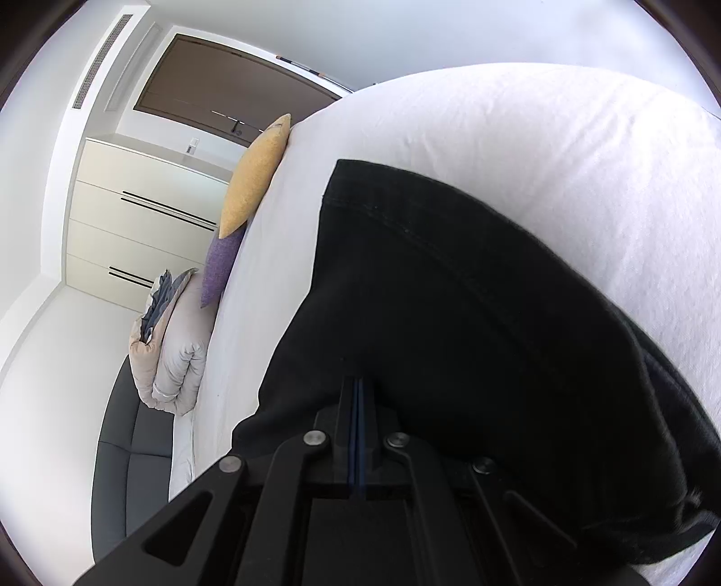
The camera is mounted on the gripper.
Query: Can you see whether point (228, 162) or point (248, 496) is farther from the camera?
Result: Point (228, 162).
Query: Can you see whether point (420, 499) or point (210, 118) is farther from the camera?
Result: Point (210, 118).
Query: Can you see whether point (240, 97) or point (225, 243) is farther from the camera?
Result: Point (240, 97).
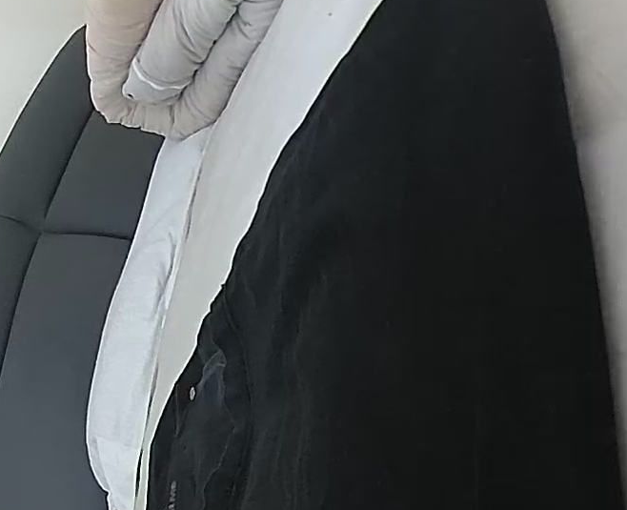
Query: Can you see whether point (194, 90) or point (105, 214) is farther from the camera?
Result: Point (105, 214).
